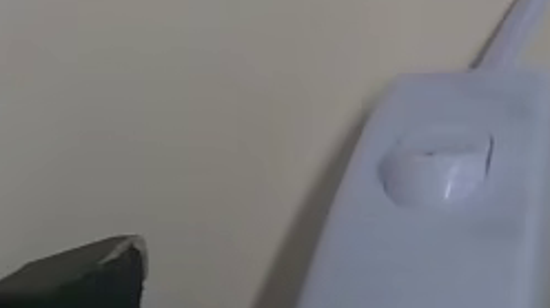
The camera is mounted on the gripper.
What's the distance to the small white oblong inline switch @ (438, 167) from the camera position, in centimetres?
10.6 cm.

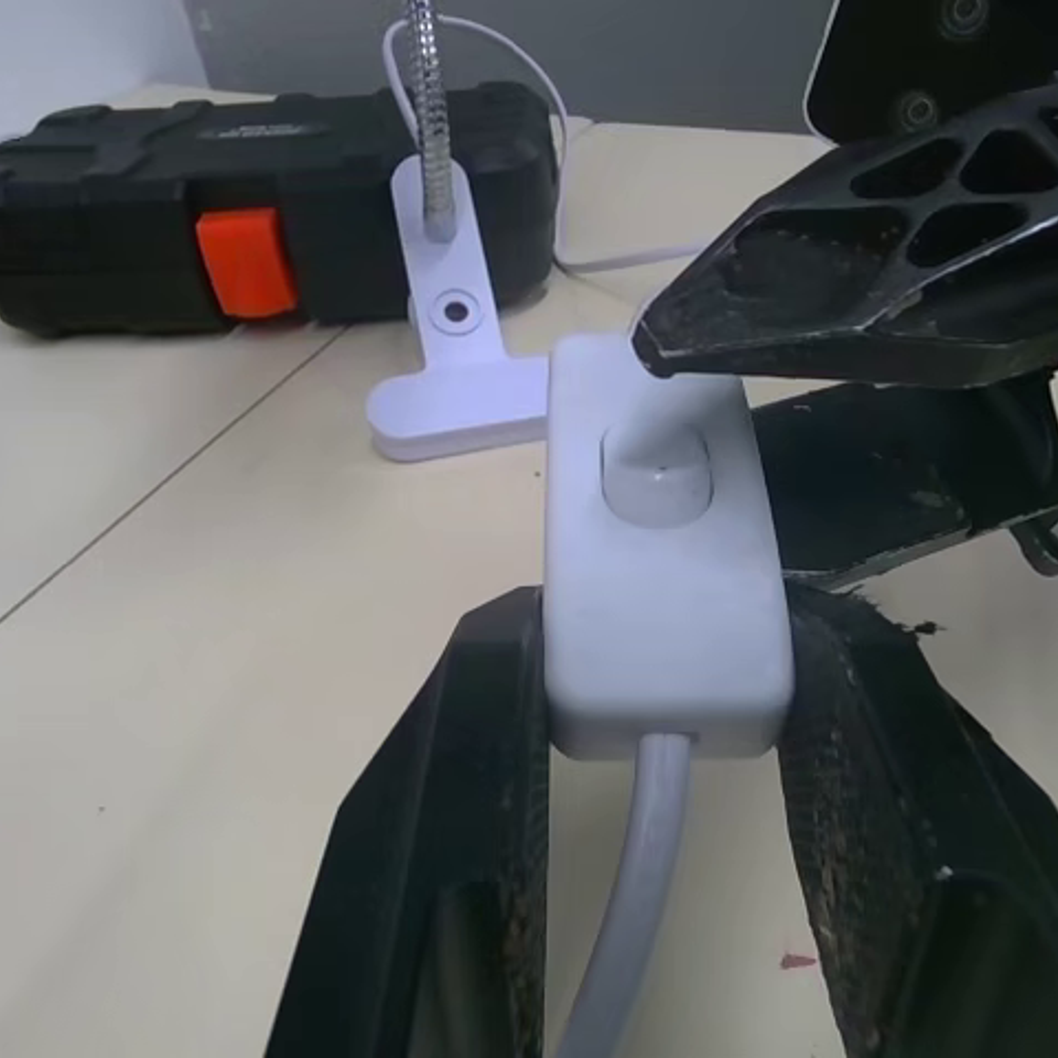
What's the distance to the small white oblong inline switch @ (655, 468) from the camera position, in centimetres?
8.9 cm.

